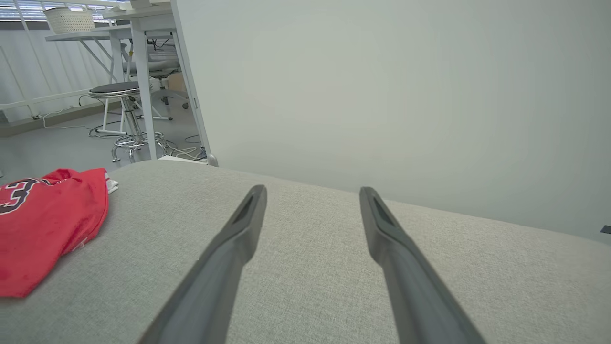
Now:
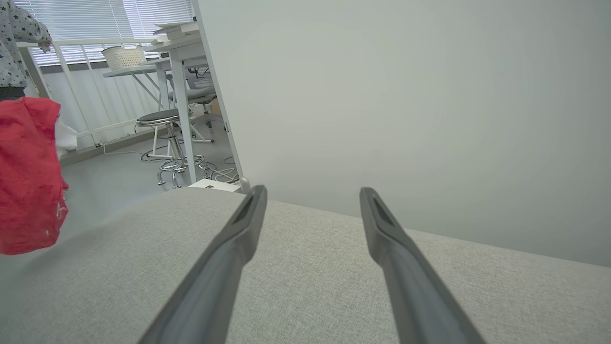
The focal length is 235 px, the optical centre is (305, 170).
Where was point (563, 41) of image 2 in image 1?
[477, 53]
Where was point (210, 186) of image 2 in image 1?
[174, 163]
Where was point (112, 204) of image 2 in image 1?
hidden
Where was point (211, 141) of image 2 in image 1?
[168, 119]
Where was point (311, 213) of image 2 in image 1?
[280, 182]
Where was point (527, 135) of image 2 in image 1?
[448, 124]
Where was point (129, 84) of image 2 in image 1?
[73, 51]
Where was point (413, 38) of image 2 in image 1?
[369, 39]
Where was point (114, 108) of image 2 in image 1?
[55, 76]
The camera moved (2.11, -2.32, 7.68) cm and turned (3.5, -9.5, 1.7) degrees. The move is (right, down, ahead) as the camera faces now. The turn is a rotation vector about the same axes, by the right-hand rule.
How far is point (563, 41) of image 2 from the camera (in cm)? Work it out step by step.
In image 1: (477, 53)
Lens distortion: too large to triangulate
Depth by eye ≈ 31.0 cm
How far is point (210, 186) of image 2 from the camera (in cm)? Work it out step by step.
In image 1: (174, 163)
Lens distortion: small
Without the rotation = (174, 163) rotated by (-3.5, 9.5, -1.7) degrees = (221, 180)
Parallax in x = 221 - 210 = 11 px
Pixels from centre = 221 - 305 = -84 px
Depth = (focal length · move right - pixels from centre · move ahead) / parallax = (235 · 2.11 - (-84) · 7.68) / 11 = (495.85 - (-645.12)) / 11 = 1140.97 / 11 = 103.7 cm
